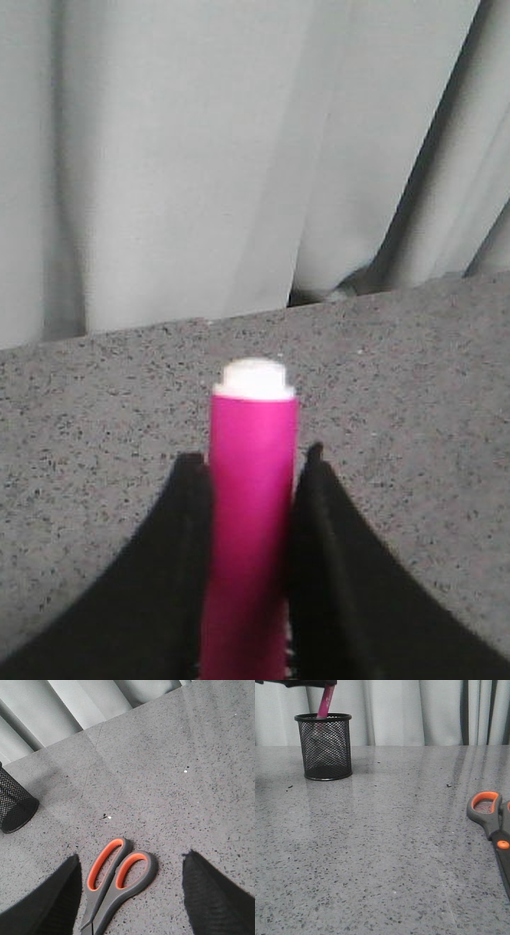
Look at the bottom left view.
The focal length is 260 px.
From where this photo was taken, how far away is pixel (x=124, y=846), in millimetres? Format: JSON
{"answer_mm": 294}
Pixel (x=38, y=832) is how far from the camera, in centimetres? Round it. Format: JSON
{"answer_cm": 42}
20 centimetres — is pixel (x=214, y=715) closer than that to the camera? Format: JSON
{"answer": false}
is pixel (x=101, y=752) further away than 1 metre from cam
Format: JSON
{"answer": false}
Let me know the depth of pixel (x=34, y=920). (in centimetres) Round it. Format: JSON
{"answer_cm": 7}
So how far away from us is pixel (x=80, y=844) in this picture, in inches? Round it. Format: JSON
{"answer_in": 14}
